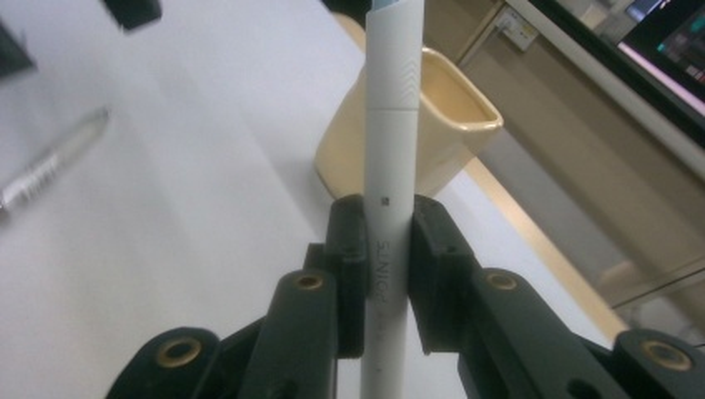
The 3D distance between the spot at [45, 35] and the spot at [363, 125] comes to 22.6 centimetres.
From where the picture was taken, the spot at [363, 125] is about 24.0 centimetres away.
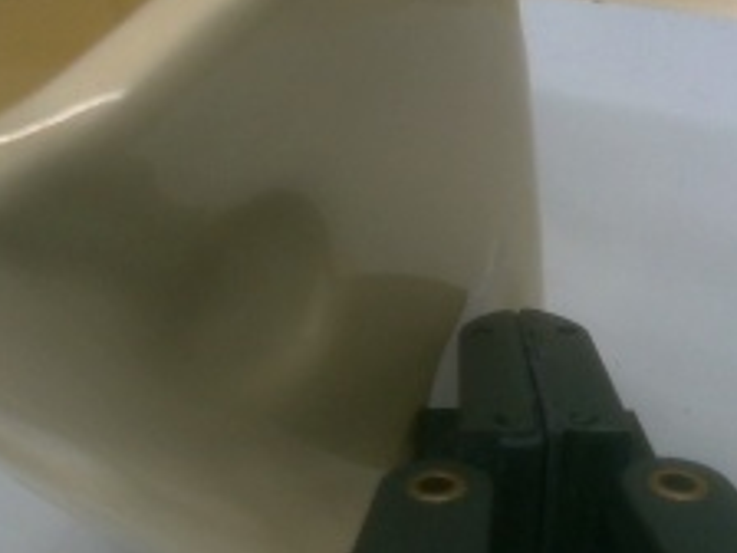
The 3D distance between the spot at [616, 143] and the spot at [521, 327] comes to 10.8 centimetres.
From where the picture was taken, the spot at [616, 143] is about 19.4 centimetres away.
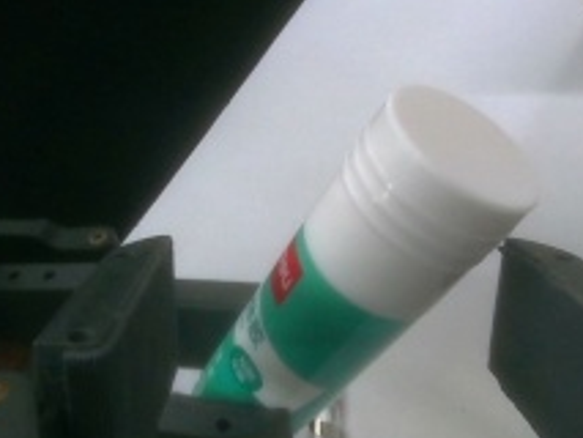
The 3D distance between the spot at [570, 357] and the spot at [228, 406] comes to 6.1 centimetres.
From where the picture was taken, the spot at [39, 225] is about 16.7 centimetres away.
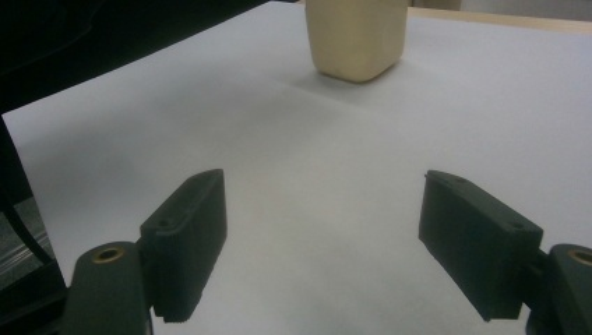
The 3D distance between the spot at [518, 147] and the spot at [214, 184] comes to 23.0 centimetres.
From where the picture was taken, the spot at [454, 303] is about 15.1 centimetres away.
